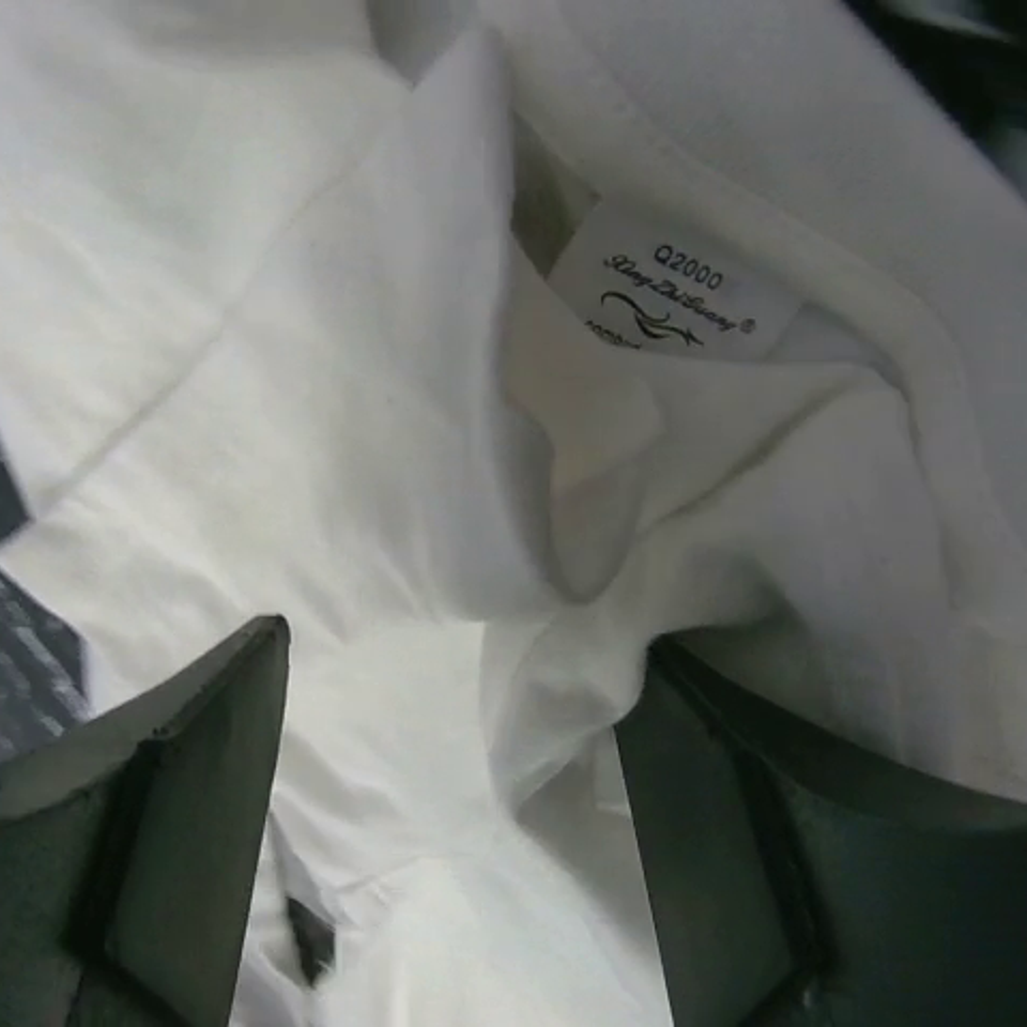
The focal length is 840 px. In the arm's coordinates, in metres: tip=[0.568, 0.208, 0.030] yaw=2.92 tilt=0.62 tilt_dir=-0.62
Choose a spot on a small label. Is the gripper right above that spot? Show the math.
Small label: pixel (653, 287)
Going straight down, the gripper lands at: (489, 586)
Offset right in the picture ≈ 0.024 m
Offset up in the picture ≈ 0.063 m
Picture right, in the arm's axes = (cos(yaw), sin(yaw)) = (cos(2.92), sin(2.92)) = (-0.976, 0.220)
Picture up, in the arm's axes = (-sin(yaw), cos(yaw)) = (-0.220, -0.976)
Move = offset right × picture right + offset up × picture up = 0.024 × (-0.976, 0.220) + 0.063 × (-0.220, -0.976) = (-0.037, -0.056) m
Target = tip + move = (0.568, 0.208) + (-0.037, -0.056) = (0.531, 0.152) m
Length of the move = √((-0.037)² + (-0.056)²) = 0.067 m
Lined up (within 0.02 m)? 0.067 ≥ 0.02, so no
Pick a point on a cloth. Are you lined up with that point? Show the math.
Cloth: pixel (244, 240)
Going straight down, the gripper lands at: (489, 586)
Offset right in the picture ≈ -0.053 m
Offset up in the picture ≈ 0.057 m
Picture right, in the arm's axes = (cos(yaw), sin(yaw)) = (cos(2.92), sin(2.92)) = (-0.976, 0.220)
Picture up, in the arm's axes = (-sin(yaw), cos(yaw)) = (-0.220, -0.976)
Move = offset right × picture right + offset up × picture up = -0.053 × (-0.976, 0.220) + 0.057 × (-0.220, -0.976) = (0.039, -0.067) m
Target = tip + move = (0.568, 0.208) + (0.039, -0.067) = (0.607, 0.141) m
Length of the move = √(0.039² + (-0.067)²) = 0.078 m
Lined up (within 0.02 m)? 0.078 ≥ 0.02, so no
